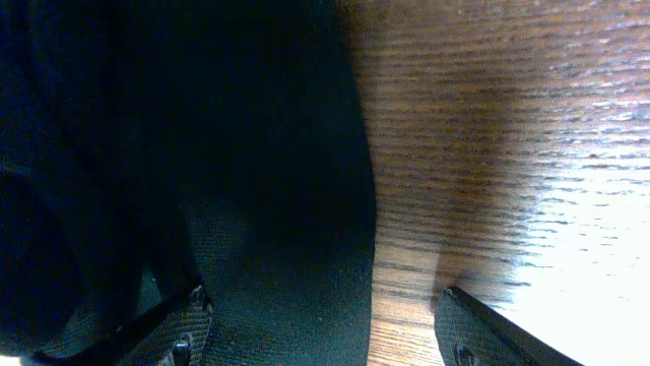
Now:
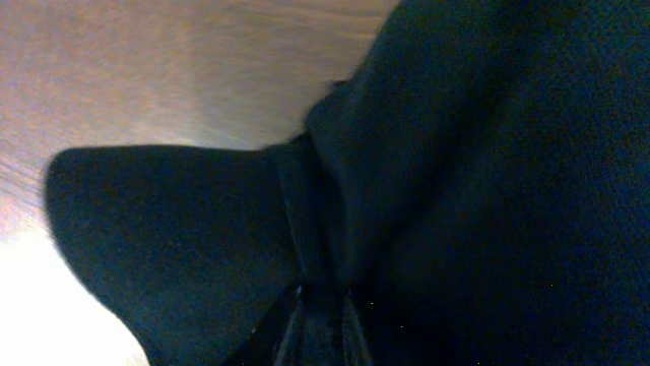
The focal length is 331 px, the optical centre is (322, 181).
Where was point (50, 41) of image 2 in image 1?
out of view
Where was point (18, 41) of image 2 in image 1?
out of view
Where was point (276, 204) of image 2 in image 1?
out of view
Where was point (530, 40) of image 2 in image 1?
out of view
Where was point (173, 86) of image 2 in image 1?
out of view
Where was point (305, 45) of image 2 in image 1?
out of view
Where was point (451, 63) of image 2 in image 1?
out of view
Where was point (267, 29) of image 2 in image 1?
out of view
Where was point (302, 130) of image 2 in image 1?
out of view
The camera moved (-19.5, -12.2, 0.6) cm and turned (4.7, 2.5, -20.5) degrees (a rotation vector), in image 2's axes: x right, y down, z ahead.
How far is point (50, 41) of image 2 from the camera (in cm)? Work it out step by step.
Same point in image 1: out of view, so can't triangulate
Estimated depth ≈ 22.0 cm
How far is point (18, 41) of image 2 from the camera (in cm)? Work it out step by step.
Same point in image 1: out of view, so can't triangulate
Estimated depth ≈ 23.3 cm
